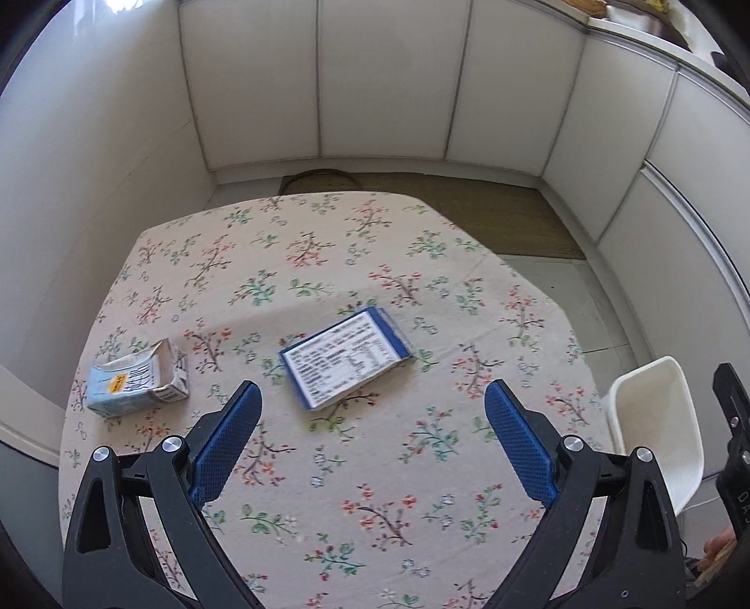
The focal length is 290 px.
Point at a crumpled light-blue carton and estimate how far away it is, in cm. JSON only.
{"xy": [136, 382], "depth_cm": 18.9}
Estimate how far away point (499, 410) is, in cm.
9.5
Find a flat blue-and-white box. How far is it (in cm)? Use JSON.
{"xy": [347, 360], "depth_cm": 23.0}
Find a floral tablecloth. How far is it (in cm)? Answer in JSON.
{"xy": [328, 253], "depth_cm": 31.4}
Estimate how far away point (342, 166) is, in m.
0.878
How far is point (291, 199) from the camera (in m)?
0.362
